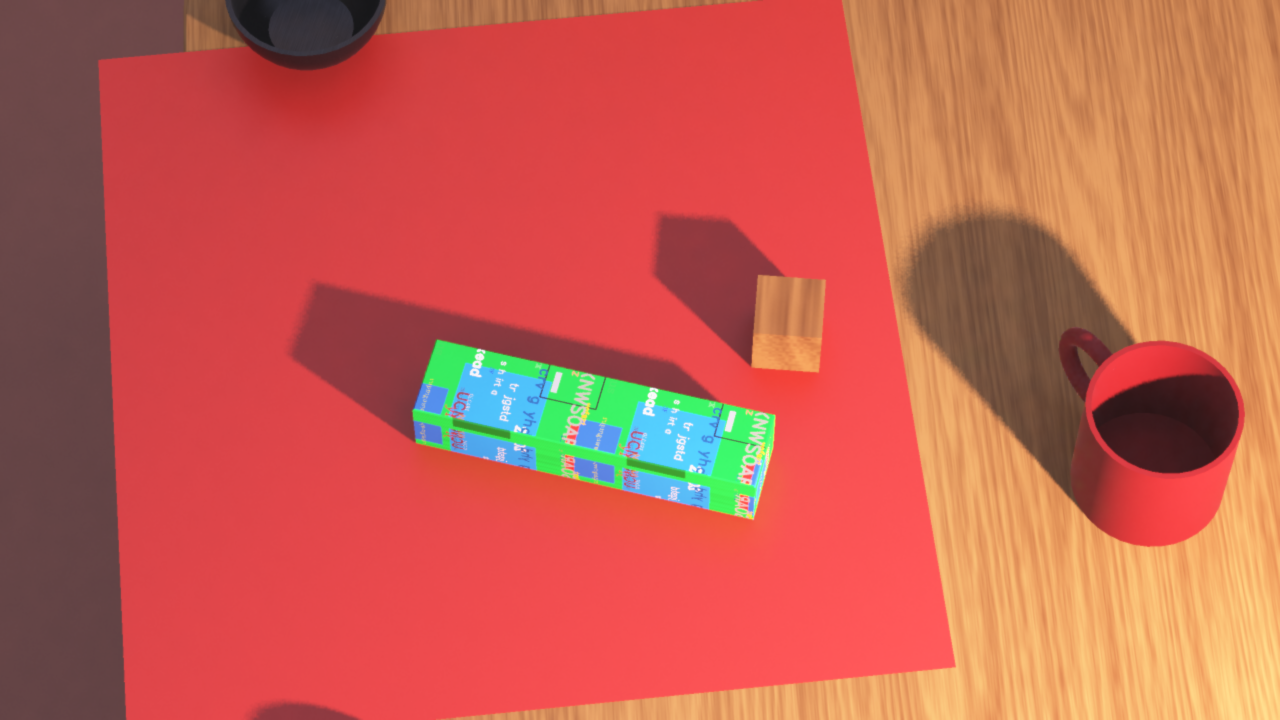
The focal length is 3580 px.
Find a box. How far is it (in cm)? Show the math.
Pixel: (594, 428)
Endpoints: (420, 389), (766, 467)
Size in pixels = √((766 − 420)² + (467 − 389)²) = 355 px
Real size ≈ 18.6 cm
Depth = focal length × real size ÷ size in pixels = 3580 × 18.6 ÷ 355 = 187.6 cm
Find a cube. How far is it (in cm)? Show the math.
Pixel: (788, 323)
Endpoints: (785, 369), (791, 277)
Size in pixels = √((791 − 785)² + (369 − 277)²) = 92 px
Real size ≈ 5.0 cm
Depth = focal length × real size ÷ size in pixels = 3580 × 5.0 ÷ 92 = 194.6 cm
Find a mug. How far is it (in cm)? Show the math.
Pixel: (1151, 437)
Endpoints: (1127, 542), (1157, 341)
Size in pixels = √((1157 − 1127)² + (542 − 341)²) = 203 px
Real size ≈ 10.7 cm
Depth = focal length × real size ÷ size in pixels = 3580 × 10.7 ÷ 203 = 188.7 cm
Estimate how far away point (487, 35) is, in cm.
204.3
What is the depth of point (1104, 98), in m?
2.022
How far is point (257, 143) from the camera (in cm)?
200.6
